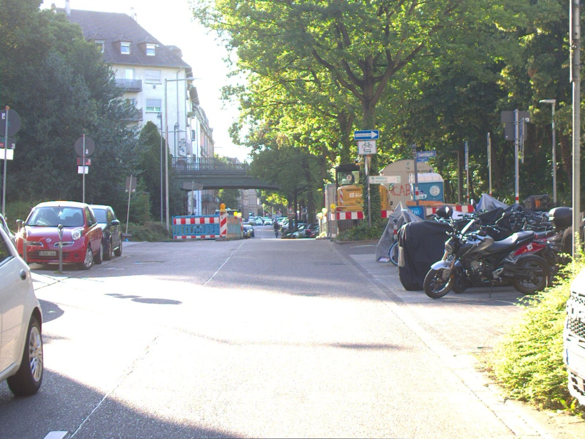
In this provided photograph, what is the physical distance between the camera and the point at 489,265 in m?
18.5

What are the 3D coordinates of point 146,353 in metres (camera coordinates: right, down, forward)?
(-1.40, 1.28, 12.03)

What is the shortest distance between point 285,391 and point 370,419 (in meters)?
1.23

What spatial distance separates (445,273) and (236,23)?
2450 centimetres

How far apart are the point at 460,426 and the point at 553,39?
4262 cm

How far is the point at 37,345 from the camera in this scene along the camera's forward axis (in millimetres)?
9518

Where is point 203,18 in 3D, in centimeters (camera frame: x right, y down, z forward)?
(-278, -622, 3907)

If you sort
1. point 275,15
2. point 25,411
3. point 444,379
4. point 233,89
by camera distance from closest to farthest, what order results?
point 25,411
point 444,379
point 275,15
point 233,89

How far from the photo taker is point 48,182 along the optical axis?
55708 millimetres

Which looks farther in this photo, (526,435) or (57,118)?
(57,118)

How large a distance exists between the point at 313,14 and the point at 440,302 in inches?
770

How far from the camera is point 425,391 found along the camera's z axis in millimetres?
9955

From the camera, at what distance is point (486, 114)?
61.0 meters

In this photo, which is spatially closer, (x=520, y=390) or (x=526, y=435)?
(x=526, y=435)

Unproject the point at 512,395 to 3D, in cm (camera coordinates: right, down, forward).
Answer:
(170, 134, 966)

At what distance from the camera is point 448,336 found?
14.0 m

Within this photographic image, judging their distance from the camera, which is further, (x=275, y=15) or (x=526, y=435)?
(x=275, y=15)

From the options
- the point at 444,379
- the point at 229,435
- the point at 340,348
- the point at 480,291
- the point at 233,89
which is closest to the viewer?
the point at 229,435

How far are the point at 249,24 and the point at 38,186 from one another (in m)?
21.2

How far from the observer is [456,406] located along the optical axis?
9.26m

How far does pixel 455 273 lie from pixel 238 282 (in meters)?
5.12

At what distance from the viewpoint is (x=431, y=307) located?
1771 centimetres

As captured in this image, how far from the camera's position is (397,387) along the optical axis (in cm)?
1017
